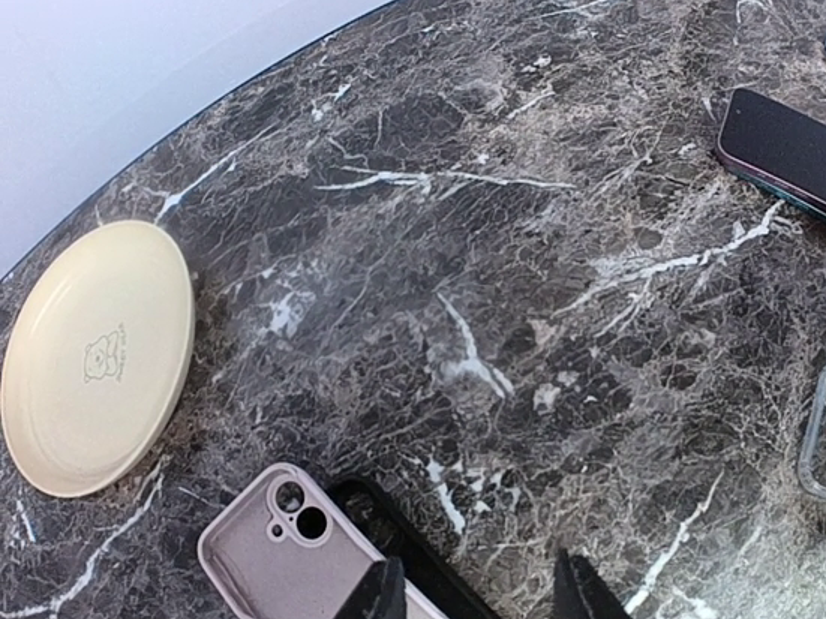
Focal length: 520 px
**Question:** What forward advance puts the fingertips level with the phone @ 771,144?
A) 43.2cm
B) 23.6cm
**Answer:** B

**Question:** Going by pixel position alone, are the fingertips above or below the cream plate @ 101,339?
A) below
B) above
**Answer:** A

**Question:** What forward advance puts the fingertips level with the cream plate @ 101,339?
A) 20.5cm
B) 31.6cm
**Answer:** A

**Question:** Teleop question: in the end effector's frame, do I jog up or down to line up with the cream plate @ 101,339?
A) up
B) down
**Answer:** B

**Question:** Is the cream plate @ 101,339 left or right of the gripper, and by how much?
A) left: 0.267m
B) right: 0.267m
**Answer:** A

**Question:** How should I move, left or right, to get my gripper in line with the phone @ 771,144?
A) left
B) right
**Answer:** B

